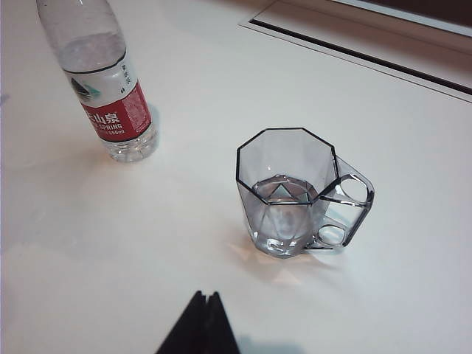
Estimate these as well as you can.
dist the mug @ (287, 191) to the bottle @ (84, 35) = 9.0 in
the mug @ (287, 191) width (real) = 3.8 in
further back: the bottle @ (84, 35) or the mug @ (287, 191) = the mug
